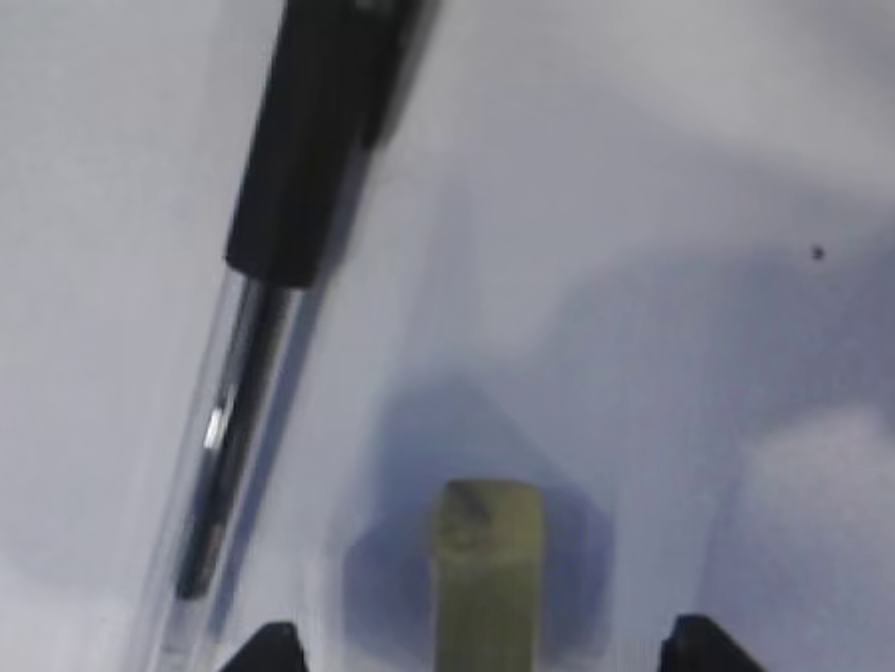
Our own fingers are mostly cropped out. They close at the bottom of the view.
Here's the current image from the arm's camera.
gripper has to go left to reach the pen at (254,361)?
Yes
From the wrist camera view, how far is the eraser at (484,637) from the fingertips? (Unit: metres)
0.013 m
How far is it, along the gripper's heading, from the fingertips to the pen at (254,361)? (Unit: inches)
0.4 in
